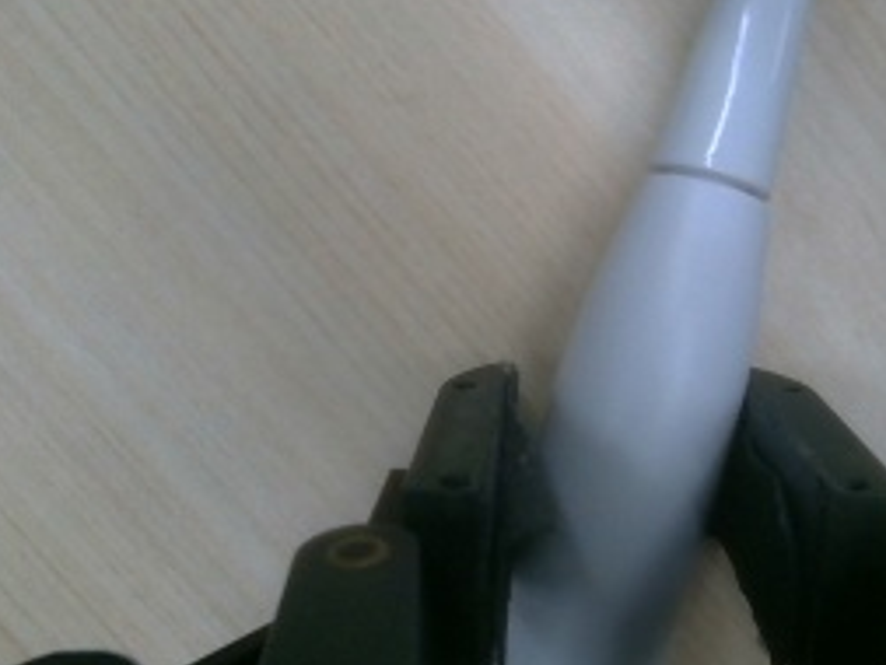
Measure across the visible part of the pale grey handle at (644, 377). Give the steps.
Real size ≈ 2.0 cm
Edges: (566, 356), (735, 402)
Size in pixels = √((735 - 566)² + (402 - 356)²) = 175 px
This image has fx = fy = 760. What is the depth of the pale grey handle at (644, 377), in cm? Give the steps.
Depth = focal length × real size / size in pixels = 760 × 2.0 / 175 = 8.7 cm
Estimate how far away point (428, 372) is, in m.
0.12
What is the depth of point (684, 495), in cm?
8.7
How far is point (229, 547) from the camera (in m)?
0.12
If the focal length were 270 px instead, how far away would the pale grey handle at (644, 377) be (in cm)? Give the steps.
Depth = focal length × real size / size in pixels = 270 × 2.0 / 175 = 3.1 cm
